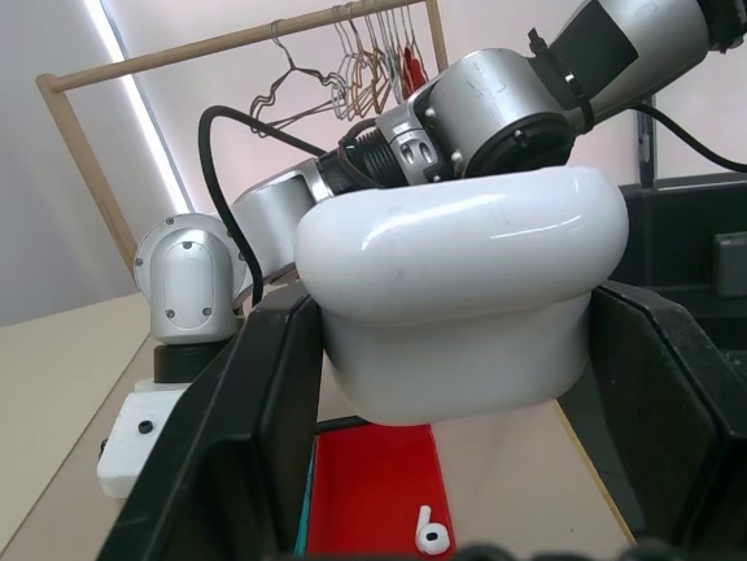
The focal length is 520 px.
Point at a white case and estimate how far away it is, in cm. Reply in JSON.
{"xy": [462, 294], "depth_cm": 7.9}
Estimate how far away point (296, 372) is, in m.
0.08
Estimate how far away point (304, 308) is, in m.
0.09
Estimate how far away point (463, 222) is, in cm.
7.8
